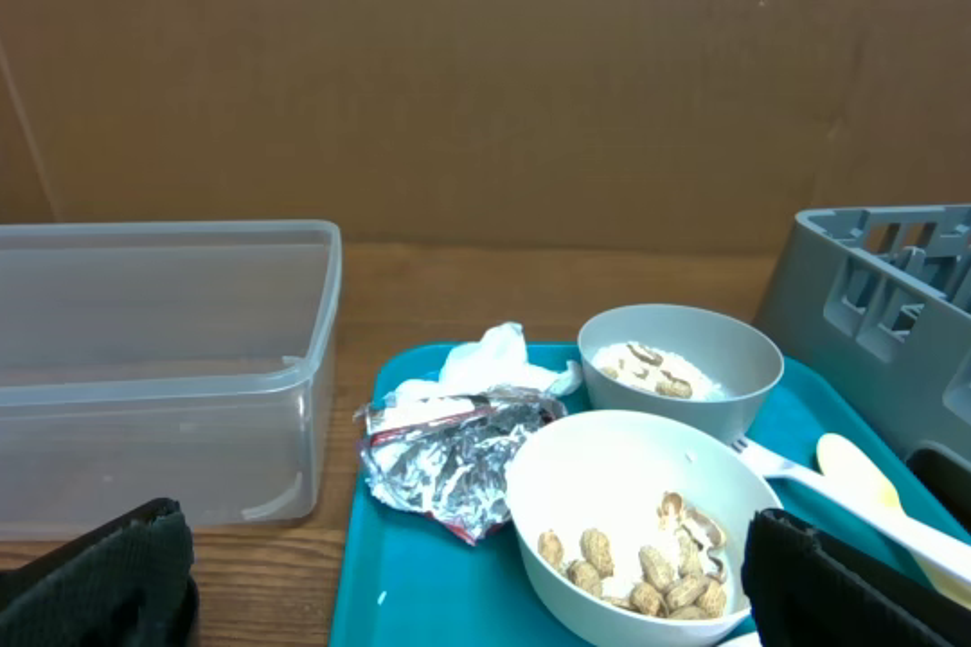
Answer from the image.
<question>Which side edge of the frame is the yellow spoon at 849,468 farthest from: left or right?</question>
<answer>left</answer>
<question>If the picture were mirrored horizontally, on which side of the foil at 441,443 would the yellow spoon at 849,468 show up, right or left?</question>
<answer>left</answer>
